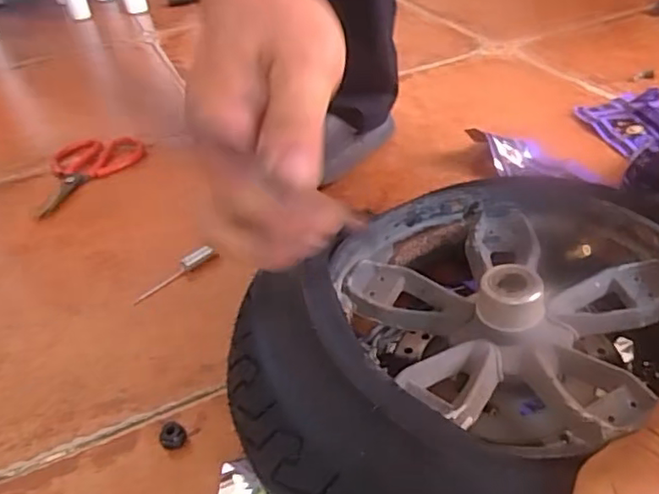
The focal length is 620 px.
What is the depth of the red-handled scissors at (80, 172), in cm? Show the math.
Edge pixels: (36, 215), (147, 149)
Real size parallel to the image plane: about 16.3 cm
Size in pixels = sqrt((147 - 36)^2 + (215 - 149)^2) = 129 px
Depth = focal length * real size / size in pixels = 620 * 16.3 / 129 = 78.3 cm
